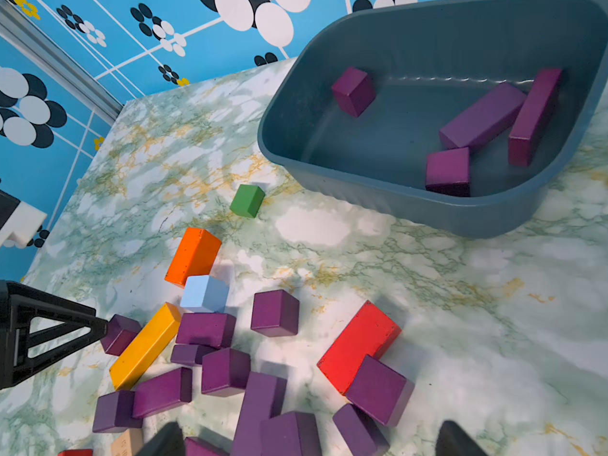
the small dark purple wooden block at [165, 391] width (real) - 3 cm
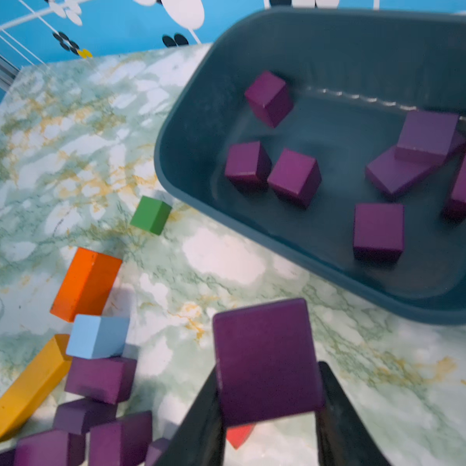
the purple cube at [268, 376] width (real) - 3 cm
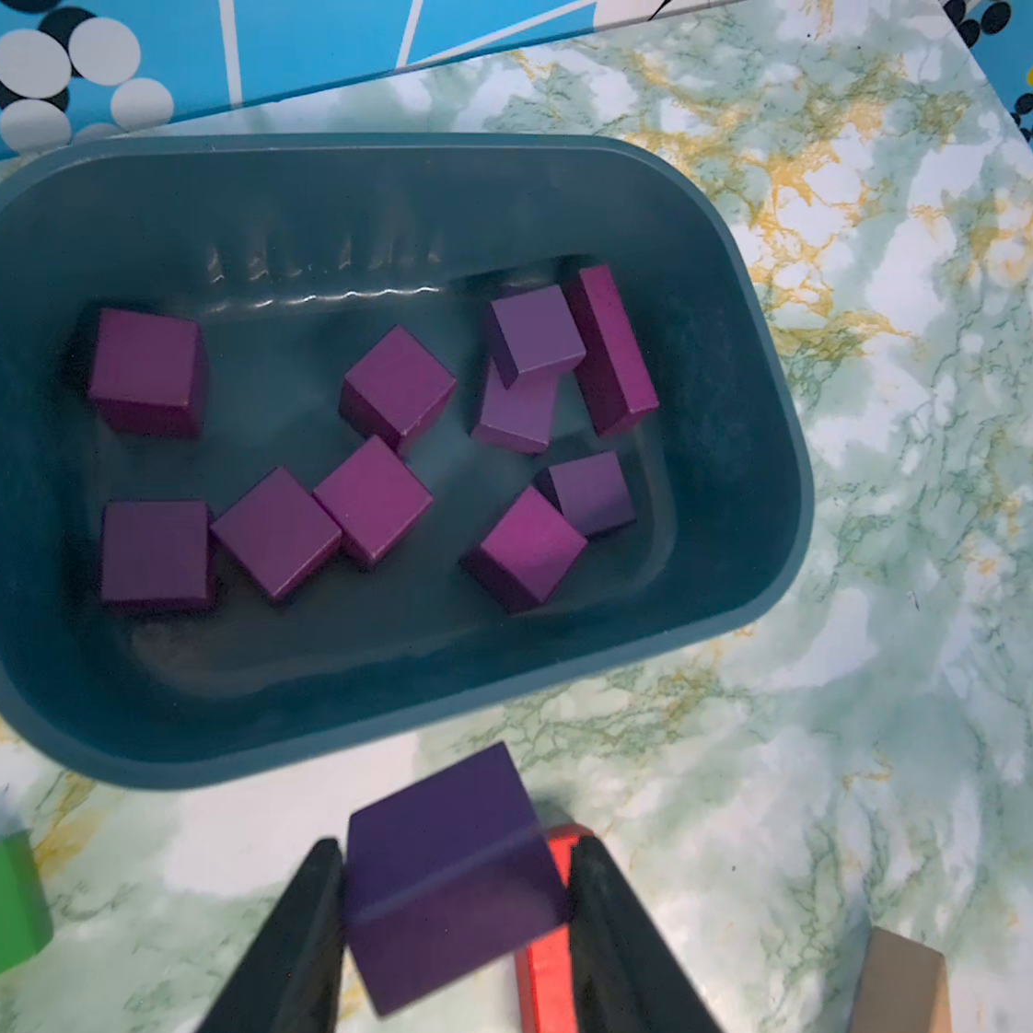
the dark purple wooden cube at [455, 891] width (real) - 3 cm
